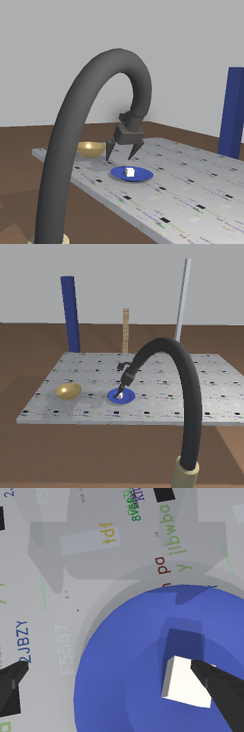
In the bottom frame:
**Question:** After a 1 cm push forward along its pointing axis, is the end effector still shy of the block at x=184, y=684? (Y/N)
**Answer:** Y

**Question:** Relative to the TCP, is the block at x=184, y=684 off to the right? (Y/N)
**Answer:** Y

